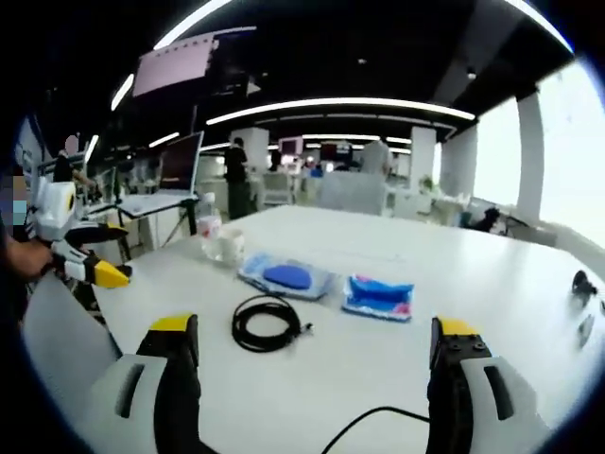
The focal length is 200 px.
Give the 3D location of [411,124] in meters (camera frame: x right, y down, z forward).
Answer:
(2.917, -3.104, 4.749)

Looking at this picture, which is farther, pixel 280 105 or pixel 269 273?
pixel 280 105

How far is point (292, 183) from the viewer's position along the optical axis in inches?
126.30

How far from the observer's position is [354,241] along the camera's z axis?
0.688 metres

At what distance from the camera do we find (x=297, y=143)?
3425 mm

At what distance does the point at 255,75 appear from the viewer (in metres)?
2.492

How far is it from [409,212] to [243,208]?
299.2 centimetres

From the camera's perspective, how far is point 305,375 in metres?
0.206

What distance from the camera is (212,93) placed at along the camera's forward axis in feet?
1.796

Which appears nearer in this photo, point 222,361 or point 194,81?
point 222,361

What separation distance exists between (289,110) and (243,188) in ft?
9.754

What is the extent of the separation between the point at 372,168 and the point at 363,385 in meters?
2.744

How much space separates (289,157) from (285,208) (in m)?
2.732

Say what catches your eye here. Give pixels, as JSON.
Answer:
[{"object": "loose black cable", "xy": [386, 409]}]

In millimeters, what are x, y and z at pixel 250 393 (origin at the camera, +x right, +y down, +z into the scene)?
(-73, 192, 169)

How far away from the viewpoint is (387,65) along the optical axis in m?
2.220

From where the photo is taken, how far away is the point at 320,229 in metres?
0.817

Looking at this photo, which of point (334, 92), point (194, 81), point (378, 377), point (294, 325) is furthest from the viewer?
point (334, 92)
